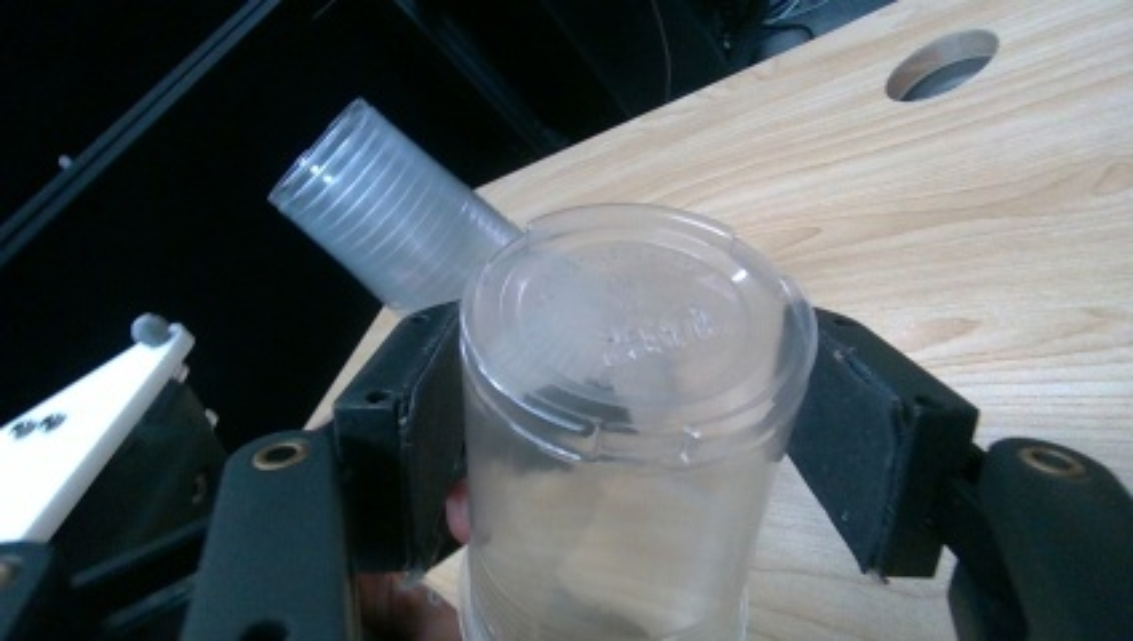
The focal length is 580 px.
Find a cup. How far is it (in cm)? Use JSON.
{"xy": [639, 335], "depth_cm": 8.7}
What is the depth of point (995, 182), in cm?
23.0
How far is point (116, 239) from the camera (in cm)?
104.4
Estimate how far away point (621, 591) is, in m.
0.09
